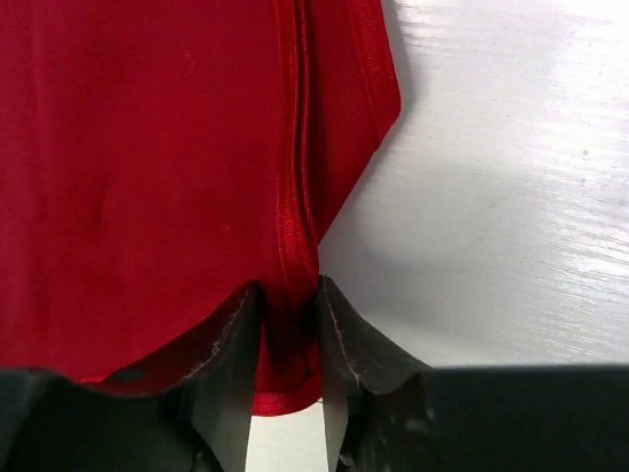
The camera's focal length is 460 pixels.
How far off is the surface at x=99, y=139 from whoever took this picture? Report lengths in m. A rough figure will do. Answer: About 0.16 metres.
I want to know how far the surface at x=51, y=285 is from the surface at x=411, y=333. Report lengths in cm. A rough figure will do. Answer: About 16 centimetres.
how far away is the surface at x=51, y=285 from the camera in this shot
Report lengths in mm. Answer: About 205 millimetres.
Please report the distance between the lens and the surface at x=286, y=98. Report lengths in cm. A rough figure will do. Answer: About 13 centimetres.
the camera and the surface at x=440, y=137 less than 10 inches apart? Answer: Yes.
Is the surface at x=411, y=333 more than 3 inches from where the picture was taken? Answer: Yes.
